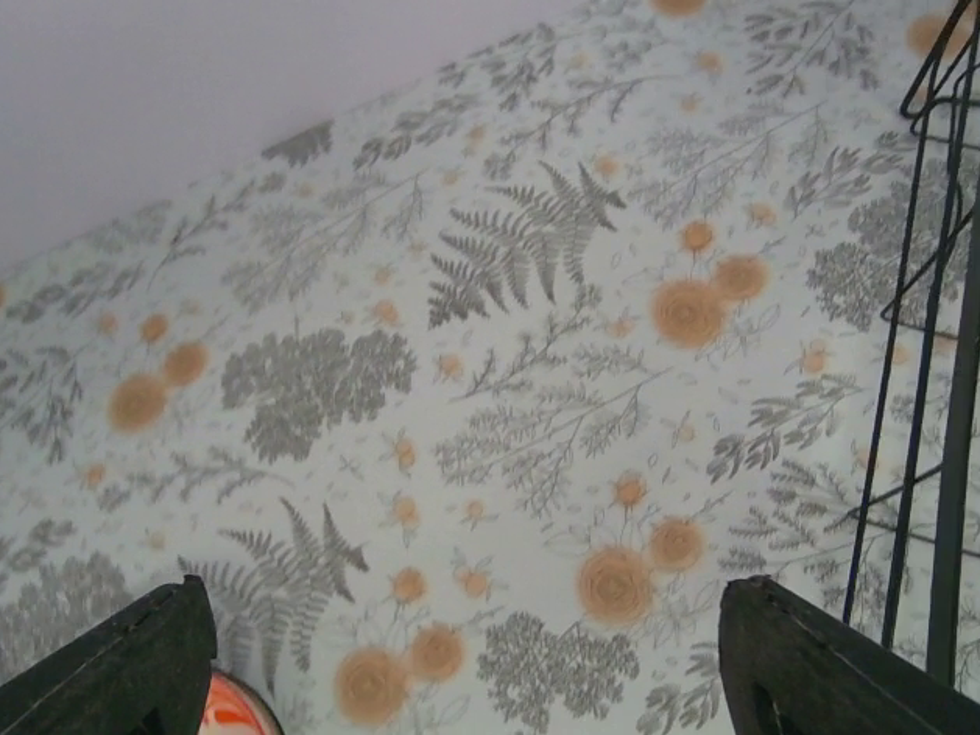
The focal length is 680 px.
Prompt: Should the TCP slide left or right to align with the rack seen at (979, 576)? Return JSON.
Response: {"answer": "right"}

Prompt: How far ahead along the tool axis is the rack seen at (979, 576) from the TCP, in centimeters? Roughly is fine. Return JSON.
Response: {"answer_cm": 21}

